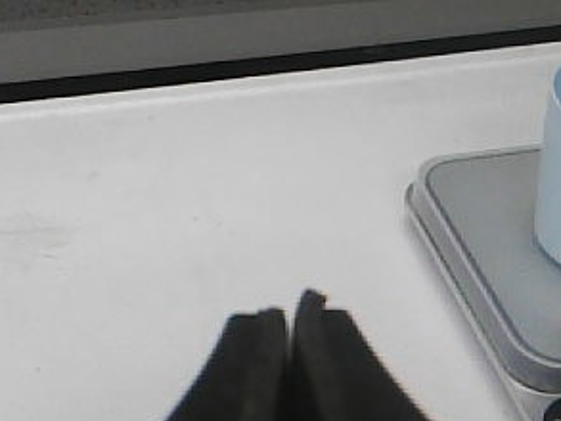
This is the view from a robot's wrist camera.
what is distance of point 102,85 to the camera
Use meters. 0.590 m
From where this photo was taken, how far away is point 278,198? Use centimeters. 51.4 cm
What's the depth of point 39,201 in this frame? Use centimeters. 50.3 cm
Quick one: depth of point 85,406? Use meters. 0.404 m
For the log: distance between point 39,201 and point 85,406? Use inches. 5.5 in
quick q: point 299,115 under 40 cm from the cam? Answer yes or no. no
